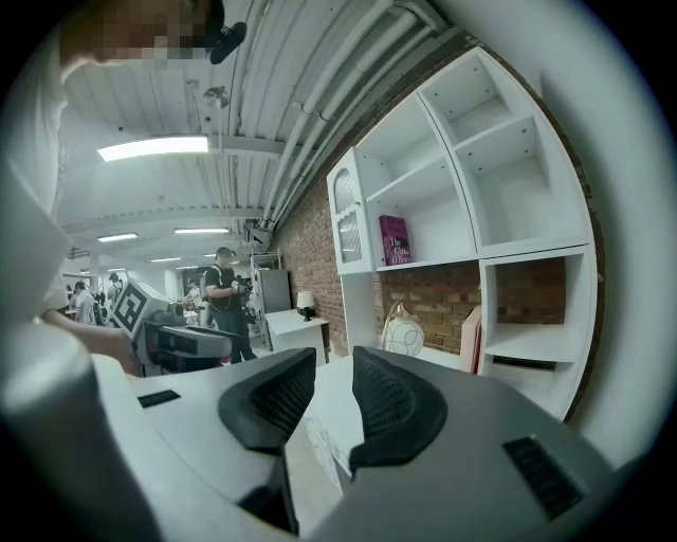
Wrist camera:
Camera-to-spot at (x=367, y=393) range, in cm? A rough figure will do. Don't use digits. nine centimetres
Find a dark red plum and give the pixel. no dark red plum in this image
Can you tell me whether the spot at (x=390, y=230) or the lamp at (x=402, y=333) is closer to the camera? the lamp at (x=402, y=333)
